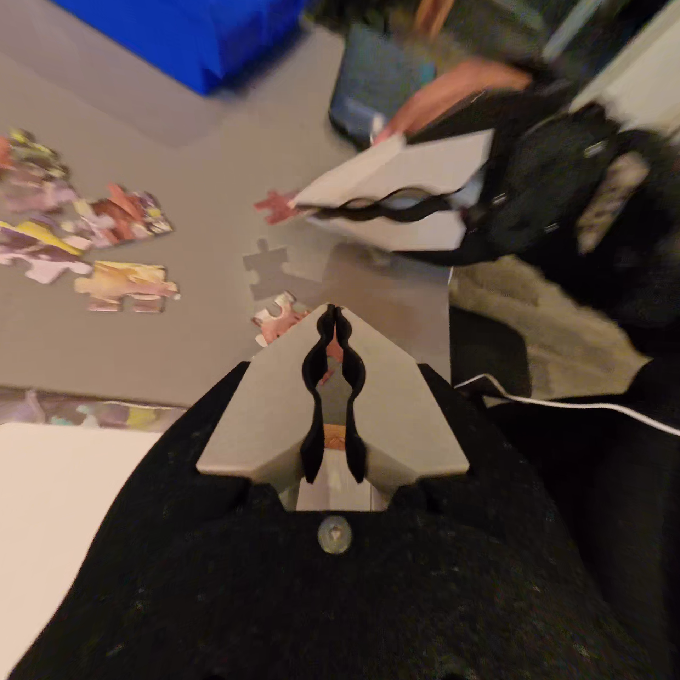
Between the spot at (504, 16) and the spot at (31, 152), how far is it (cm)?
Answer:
That's roughly 410.6 cm.
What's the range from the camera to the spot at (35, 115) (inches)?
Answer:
Estimated at 7.1 in.
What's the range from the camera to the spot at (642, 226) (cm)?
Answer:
Looks like 10.9 cm.
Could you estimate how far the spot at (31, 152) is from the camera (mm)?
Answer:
Maybe 170 mm.
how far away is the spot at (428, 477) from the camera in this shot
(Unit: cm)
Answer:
The camera is 6.4 cm from the spot at (428, 477).
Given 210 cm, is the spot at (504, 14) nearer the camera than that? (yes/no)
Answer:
no
